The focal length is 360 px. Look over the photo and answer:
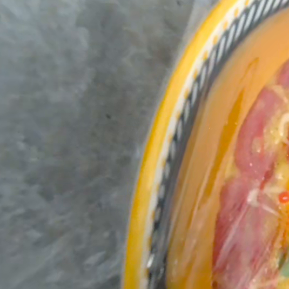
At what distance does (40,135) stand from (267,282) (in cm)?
7.9

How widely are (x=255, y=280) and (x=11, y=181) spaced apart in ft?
0.239

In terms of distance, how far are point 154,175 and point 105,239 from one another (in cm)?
4.0

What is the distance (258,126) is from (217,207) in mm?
28

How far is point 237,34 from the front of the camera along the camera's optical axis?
0.325ft

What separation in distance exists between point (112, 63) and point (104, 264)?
5.5cm

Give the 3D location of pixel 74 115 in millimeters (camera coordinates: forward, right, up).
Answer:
(108, -18, 7)

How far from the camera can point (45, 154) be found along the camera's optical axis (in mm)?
105

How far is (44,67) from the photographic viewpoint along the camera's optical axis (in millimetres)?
105

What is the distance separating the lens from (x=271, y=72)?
0.366 ft

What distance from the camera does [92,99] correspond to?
110mm

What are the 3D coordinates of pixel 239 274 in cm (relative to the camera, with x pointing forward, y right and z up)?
(10.4, 2.8, -3.6)

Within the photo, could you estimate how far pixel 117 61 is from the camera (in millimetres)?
114

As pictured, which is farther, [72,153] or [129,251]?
[72,153]

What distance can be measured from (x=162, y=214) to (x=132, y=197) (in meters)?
0.035

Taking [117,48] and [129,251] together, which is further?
[117,48]

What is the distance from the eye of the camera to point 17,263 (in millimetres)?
101

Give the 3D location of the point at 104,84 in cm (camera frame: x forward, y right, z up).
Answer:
(11.2, -1.0, 1.6)

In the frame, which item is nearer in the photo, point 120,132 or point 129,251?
point 129,251

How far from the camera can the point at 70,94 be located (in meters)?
0.108

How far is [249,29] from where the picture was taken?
0.103 m
